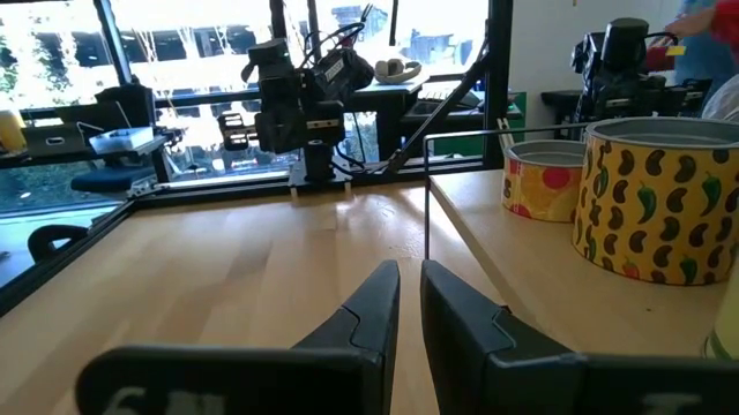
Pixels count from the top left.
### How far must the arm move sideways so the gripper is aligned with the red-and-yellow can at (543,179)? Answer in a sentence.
To line the gripper up with the red-and-yellow can at (543,179), it needs to move 8.8 centimeters right.

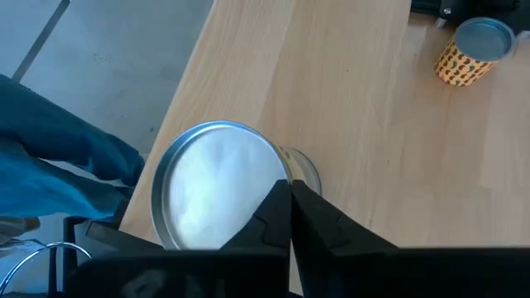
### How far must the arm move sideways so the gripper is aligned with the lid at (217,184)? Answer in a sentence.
To line the gripper up with the lid at (217,184), it needs to move 3.3 centimeters left.

